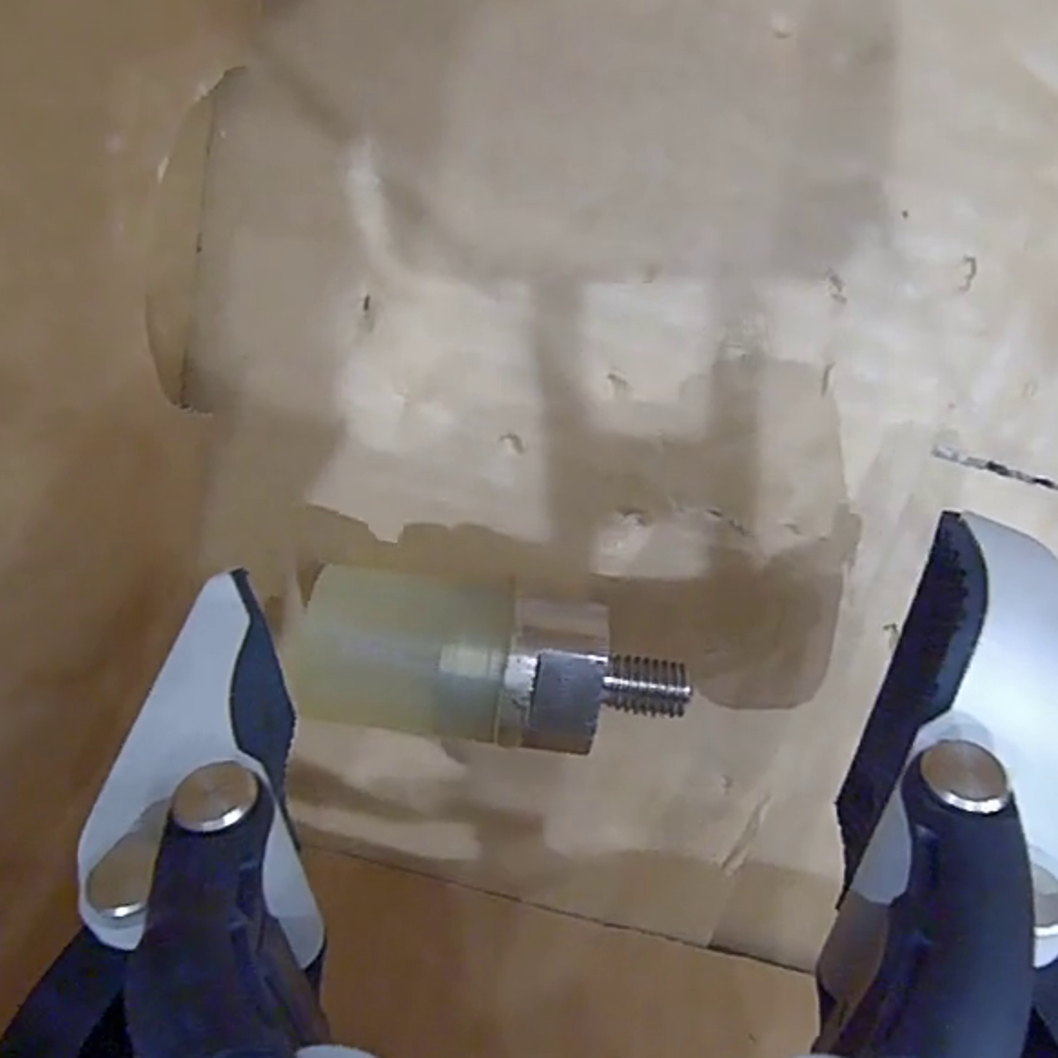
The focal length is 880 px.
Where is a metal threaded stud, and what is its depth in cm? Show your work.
Position in the image: (481, 663)
Edge pixels: (480, 743), (502, 589)
Size in pixels = √((502 − 480)² + (743 − 589)²) = 156 px
Physical size ≈ 2.5 cm
Depth = focal length × physical size / size in pixels = 880 × 2.5 / 156 = 14.1 cm
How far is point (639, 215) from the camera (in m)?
0.127
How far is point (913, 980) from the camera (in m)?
0.069
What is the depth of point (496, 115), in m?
0.122
